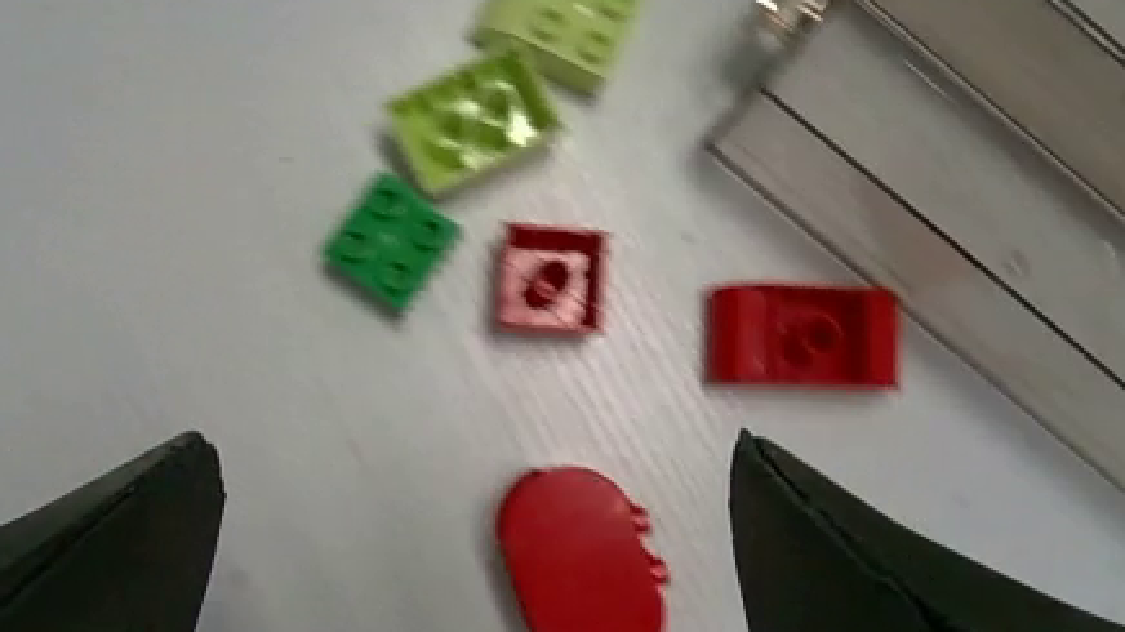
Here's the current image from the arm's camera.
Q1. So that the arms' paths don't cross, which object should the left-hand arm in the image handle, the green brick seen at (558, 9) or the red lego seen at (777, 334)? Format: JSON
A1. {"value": "the green brick"}

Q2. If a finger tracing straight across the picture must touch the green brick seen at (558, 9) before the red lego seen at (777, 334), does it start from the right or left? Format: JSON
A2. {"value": "left"}

